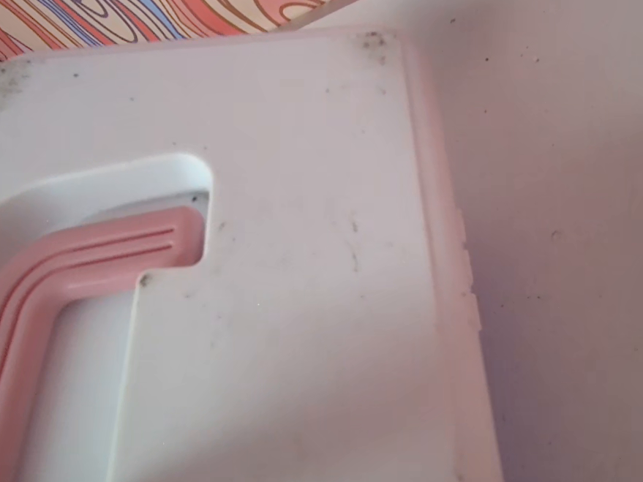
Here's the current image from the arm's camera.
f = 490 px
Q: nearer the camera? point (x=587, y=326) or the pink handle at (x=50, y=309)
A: The pink handle at (x=50, y=309)
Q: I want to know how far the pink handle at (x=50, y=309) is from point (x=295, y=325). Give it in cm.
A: About 6.5 centimeters
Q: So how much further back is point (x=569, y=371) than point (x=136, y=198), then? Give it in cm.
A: About 5.8 centimeters
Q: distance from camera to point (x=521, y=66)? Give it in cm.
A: About 24.6 centimeters
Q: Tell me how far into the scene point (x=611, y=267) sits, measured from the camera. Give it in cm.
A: About 18.4 centimeters
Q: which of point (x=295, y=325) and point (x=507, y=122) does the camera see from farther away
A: Point (x=507, y=122)
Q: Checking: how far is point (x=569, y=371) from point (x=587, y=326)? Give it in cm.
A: About 1.6 centimeters
